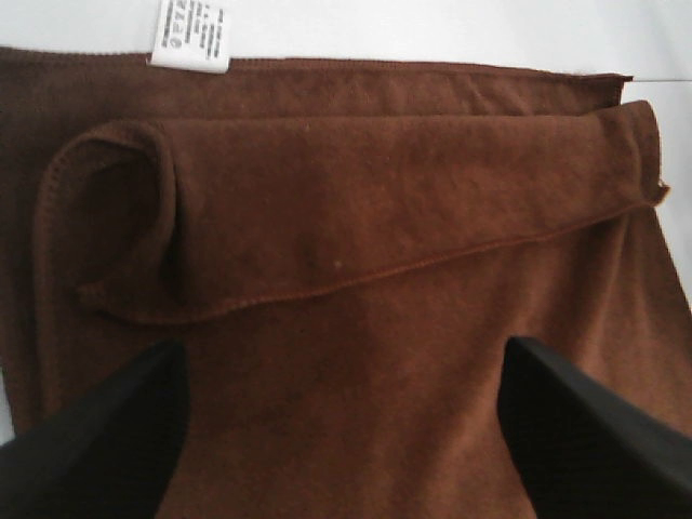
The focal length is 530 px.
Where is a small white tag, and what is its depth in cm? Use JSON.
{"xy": [189, 32], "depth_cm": 19.0}
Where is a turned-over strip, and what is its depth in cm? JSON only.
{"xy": [368, 216], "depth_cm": 22.1}
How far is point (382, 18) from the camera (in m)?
0.250
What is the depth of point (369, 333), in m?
0.217
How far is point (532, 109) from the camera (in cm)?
28.7
